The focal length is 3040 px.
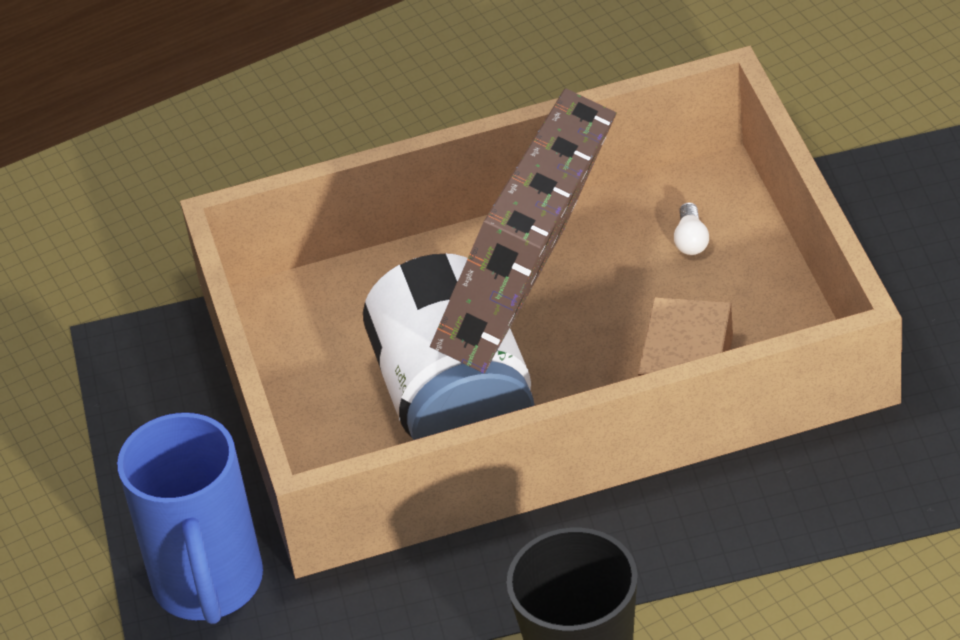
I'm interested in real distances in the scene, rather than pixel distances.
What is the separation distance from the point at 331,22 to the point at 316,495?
1.41 m

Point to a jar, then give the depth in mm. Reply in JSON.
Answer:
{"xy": [426, 372], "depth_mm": 1784}

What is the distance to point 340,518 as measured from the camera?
1.76 m

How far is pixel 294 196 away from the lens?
1.92 m

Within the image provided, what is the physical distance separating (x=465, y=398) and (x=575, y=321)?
0.15 m

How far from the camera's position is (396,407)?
1.81m

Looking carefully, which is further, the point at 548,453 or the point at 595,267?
the point at 595,267

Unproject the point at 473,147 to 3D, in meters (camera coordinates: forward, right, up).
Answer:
(1.933, -0.004, 0.110)

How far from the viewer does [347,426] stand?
186.1 cm

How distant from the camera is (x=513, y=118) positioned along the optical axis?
1.93m

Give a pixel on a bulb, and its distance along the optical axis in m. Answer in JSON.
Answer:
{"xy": [690, 231], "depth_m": 1.918}

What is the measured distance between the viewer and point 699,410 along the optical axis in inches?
70.30

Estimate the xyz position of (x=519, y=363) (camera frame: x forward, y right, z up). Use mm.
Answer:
(1802, 23, -26)

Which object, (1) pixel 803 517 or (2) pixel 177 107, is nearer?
(1) pixel 803 517

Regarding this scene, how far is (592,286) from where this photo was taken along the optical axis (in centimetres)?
192.3

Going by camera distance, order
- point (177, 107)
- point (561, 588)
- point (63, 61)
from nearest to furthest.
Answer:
point (561, 588) < point (177, 107) < point (63, 61)

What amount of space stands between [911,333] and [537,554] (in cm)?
33.9

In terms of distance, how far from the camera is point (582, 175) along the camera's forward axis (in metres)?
1.80

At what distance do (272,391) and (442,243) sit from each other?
16.0 centimetres
